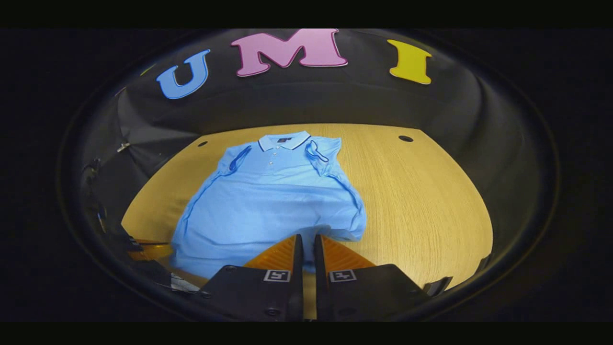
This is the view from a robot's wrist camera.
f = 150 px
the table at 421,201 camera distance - 24.3 centimeters
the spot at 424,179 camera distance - 28.8 centimeters
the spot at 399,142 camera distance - 43.3 centimeters
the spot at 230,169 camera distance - 36.6 centimeters
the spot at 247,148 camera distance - 43.9 centimeters
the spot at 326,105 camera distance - 49.0 centimeters
